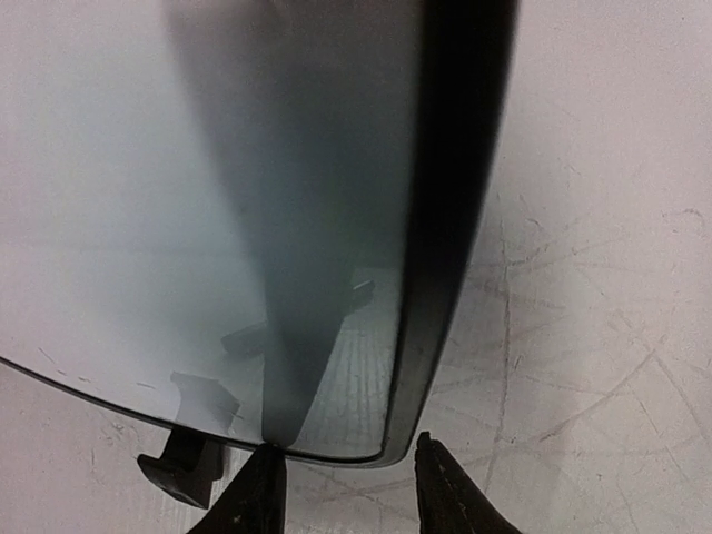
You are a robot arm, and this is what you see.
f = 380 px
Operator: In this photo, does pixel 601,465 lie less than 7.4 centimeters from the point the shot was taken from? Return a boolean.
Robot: False
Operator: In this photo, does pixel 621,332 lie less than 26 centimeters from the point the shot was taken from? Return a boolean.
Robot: True
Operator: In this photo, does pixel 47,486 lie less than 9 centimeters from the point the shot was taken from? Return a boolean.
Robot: False
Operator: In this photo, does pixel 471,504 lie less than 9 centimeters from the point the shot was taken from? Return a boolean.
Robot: True
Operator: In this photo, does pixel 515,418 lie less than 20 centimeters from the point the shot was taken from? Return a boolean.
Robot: True
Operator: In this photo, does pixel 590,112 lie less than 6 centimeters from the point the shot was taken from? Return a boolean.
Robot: False
